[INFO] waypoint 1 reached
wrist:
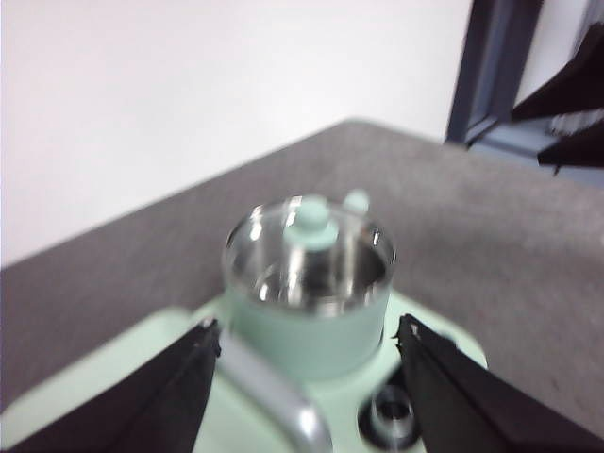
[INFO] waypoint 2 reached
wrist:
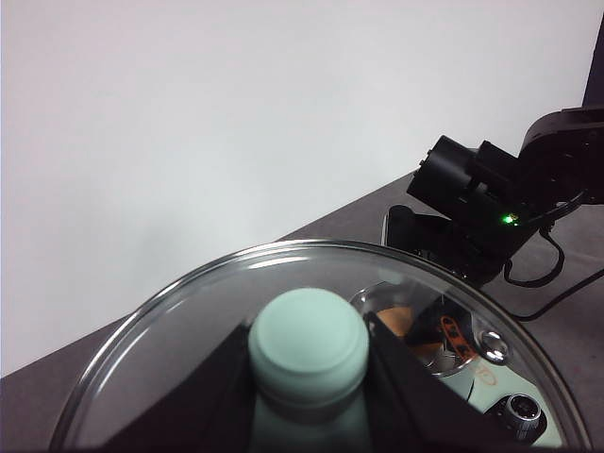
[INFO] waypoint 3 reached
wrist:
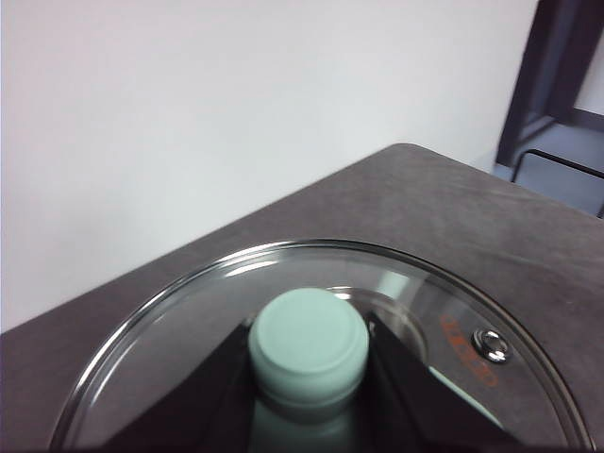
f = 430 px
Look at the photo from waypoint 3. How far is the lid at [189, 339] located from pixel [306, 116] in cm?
roughly 73.0 centimeters
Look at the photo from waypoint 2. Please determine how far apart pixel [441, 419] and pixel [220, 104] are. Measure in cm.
roughly 67.0 centimeters
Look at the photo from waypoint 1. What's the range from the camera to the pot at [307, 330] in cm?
roughly 34.0 centimeters
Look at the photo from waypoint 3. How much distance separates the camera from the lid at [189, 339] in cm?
roughly 15.4 centimeters
